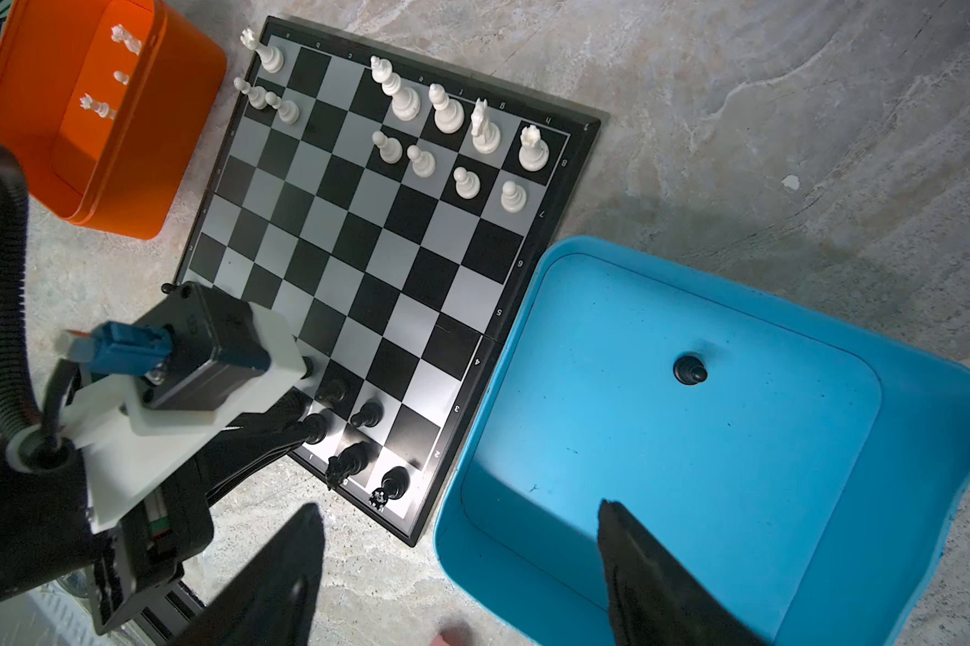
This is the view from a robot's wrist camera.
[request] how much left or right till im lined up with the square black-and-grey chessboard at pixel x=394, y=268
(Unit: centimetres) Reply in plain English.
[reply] Measured sideways from the fingers, the position of the square black-and-grey chessboard at pixel x=394, y=268 is 4.1 centimetres left.
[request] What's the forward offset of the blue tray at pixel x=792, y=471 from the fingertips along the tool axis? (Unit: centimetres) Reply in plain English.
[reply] The blue tray at pixel x=792, y=471 lies ahead of the gripper tips, along the gripper axis, by 7.9 centimetres.
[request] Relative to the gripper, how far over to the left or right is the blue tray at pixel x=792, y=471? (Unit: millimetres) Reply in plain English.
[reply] The arm's lateral step to align the jaws with the blue tray at pixel x=792, y=471 is 182 millimetres right.
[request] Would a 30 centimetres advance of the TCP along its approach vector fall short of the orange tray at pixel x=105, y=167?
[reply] no
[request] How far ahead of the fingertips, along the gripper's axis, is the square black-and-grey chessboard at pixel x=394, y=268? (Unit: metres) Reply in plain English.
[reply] The forward offset of the square black-and-grey chessboard at pixel x=394, y=268 from the gripper's fingertips along the approach axis is 0.181 metres.
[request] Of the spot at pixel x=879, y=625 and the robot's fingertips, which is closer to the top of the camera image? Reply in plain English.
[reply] The robot's fingertips are closer to the top edge than the spot at pixel x=879, y=625.
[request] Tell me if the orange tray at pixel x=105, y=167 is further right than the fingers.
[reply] no
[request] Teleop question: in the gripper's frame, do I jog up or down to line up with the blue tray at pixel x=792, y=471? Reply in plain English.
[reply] In the gripper's own frame, pointing straight at the blue tray at pixel x=792, y=471 requires the gripper to move down.
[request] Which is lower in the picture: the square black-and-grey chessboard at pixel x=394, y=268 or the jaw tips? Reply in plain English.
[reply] The jaw tips are lower in the picture.
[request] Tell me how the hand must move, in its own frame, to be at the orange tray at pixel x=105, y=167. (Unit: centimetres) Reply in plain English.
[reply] In the end effector's own frame, reaching the orange tray at pixel x=105, y=167 takes a move of 27.6 centimetres left, 5.1 centimetres up and 25.0 centimetres forward.
